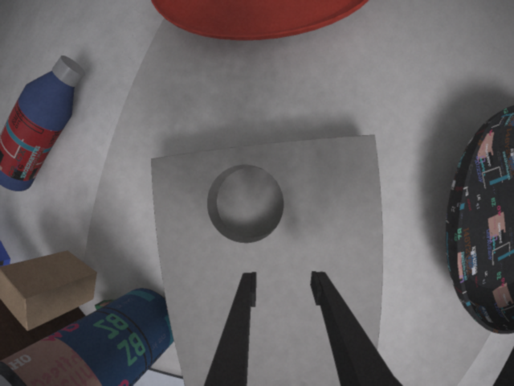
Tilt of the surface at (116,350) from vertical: 0 deg
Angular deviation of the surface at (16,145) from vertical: 47 deg
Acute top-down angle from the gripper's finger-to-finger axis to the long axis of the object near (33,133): 43 deg
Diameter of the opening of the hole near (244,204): 4.4 cm
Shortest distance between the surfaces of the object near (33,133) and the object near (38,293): 7.5 cm
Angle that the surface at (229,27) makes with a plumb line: 89 deg
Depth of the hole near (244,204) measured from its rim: 1.8 cm
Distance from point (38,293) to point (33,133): 13.0 cm
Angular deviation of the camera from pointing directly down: 10 deg
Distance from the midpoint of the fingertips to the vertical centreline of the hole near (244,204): 3.9 cm
